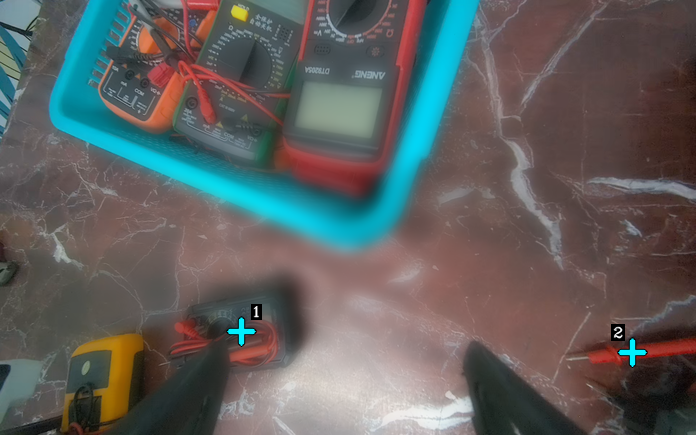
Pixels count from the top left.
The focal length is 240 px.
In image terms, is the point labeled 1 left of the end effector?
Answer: yes
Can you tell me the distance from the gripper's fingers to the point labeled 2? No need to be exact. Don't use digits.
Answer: twenty-three centimetres
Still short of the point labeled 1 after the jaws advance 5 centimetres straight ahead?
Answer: yes
